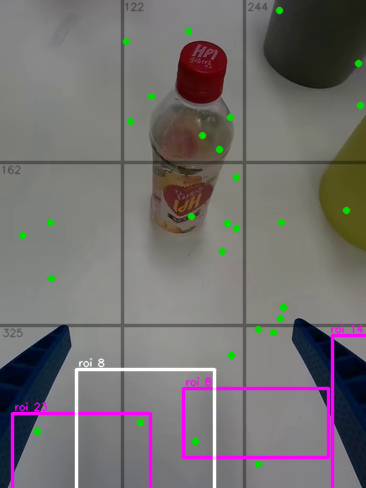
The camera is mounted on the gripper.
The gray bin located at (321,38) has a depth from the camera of forty centimetres.
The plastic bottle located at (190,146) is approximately six centimetres in width.
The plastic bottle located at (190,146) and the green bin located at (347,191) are twenty-three centimetres apart.
